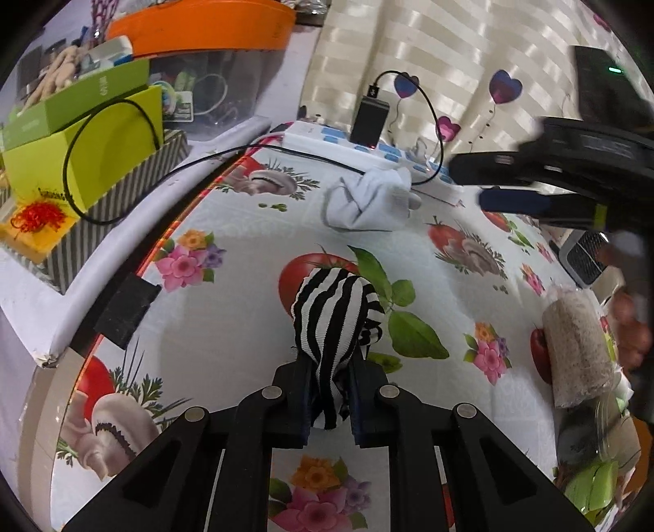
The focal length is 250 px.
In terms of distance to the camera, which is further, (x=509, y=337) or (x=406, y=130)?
(x=406, y=130)

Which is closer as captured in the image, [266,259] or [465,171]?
[465,171]

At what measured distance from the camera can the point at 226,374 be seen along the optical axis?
12.1 cm

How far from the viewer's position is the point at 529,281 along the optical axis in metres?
0.25

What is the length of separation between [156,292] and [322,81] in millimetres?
411

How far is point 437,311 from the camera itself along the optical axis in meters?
0.18

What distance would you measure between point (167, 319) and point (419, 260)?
203 millimetres

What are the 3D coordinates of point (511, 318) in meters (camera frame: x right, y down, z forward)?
(0.185, 0.040, 0.201)

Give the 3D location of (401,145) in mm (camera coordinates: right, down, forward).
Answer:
(133, -234, 389)

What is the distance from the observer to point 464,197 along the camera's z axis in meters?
0.35

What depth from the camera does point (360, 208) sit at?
0.19 metres

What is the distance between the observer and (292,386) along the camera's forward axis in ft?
0.26

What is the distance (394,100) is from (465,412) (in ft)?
1.38

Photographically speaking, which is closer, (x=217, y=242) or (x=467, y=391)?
(x=467, y=391)

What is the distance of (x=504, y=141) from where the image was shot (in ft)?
1.03

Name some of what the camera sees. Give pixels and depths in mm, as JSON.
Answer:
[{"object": "black-and-white striped sock", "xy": [335, 327], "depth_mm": 97}, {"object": "floral worktop", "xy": [229, 327], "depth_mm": 138}]

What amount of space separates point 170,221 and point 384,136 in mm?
372

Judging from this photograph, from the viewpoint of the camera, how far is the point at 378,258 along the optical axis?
0.666 feet
